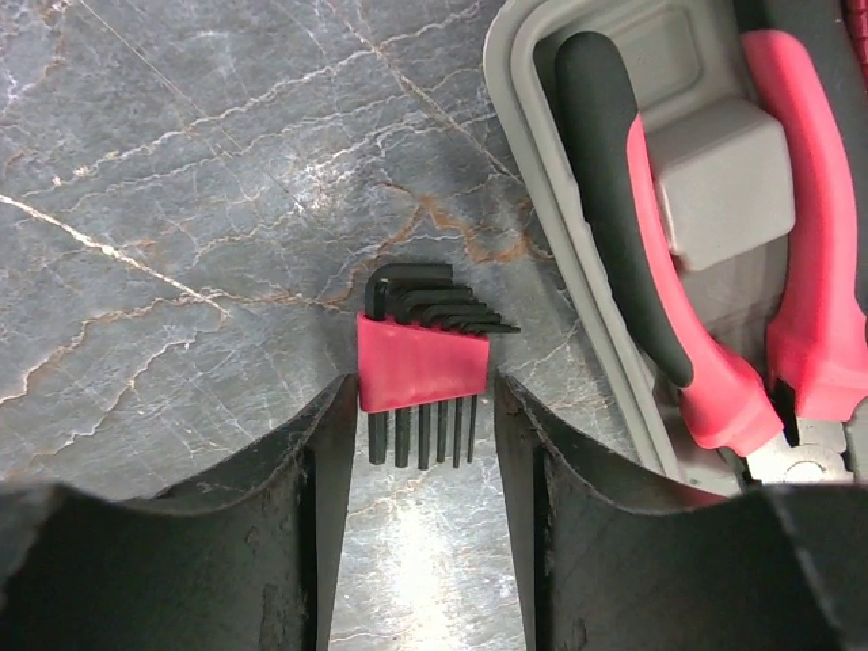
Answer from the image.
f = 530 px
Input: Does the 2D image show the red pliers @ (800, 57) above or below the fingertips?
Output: The red pliers @ (800, 57) appears above the fingertips in the 2D image.
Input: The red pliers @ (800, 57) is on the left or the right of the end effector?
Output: I'm going with right.
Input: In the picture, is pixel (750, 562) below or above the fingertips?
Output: Pixel (750, 562) appears below the fingertips in the picture.
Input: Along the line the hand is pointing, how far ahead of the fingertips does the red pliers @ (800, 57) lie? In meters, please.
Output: The red pliers @ (800, 57): 0.017 meters.
